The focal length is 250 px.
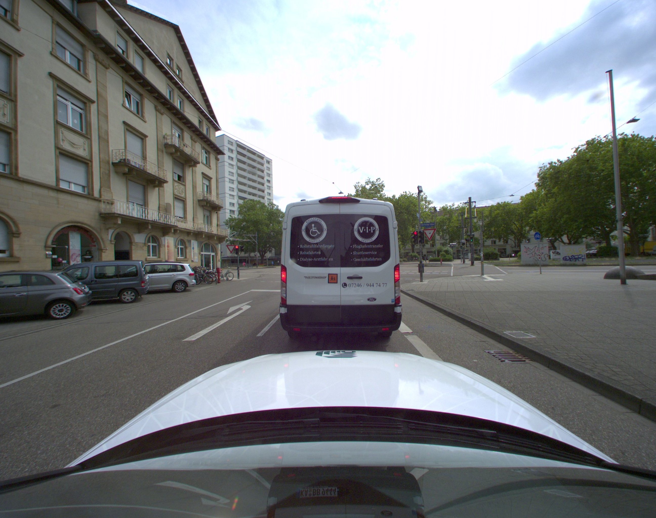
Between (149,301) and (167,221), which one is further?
(167,221)

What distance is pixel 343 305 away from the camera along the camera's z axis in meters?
3.81

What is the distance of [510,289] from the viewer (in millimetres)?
9071

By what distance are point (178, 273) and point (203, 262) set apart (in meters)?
15.4

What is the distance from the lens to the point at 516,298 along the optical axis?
7.42 m

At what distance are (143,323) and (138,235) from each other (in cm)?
1517

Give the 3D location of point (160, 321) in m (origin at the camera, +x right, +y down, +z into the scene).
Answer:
(-4.81, 1.78, 6.87)

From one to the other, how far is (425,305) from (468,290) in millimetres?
2894

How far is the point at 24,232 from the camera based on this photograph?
456 inches

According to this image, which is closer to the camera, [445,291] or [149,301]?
[445,291]

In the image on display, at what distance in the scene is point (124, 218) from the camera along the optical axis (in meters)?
16.1

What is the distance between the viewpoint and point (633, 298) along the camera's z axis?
644 cm

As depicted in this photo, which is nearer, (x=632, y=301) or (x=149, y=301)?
(x=632, y=301)

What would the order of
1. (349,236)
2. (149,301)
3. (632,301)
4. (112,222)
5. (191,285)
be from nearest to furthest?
(349,236)
(632,301)
(149,301)
(191,285)
(112,222)

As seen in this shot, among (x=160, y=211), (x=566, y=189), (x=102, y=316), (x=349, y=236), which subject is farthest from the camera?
(x=566, y=189)

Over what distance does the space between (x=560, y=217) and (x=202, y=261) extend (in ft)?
199

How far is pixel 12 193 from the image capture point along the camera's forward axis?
11.1 metres

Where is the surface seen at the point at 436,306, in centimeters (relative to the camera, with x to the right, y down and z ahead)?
(307, 142, 723)

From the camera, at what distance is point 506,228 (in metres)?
69.7

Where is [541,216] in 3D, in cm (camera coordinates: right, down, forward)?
(4012, -777, 4715)

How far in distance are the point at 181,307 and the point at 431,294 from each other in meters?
9.37

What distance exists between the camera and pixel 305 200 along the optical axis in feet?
13.5

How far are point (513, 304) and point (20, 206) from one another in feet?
66.9
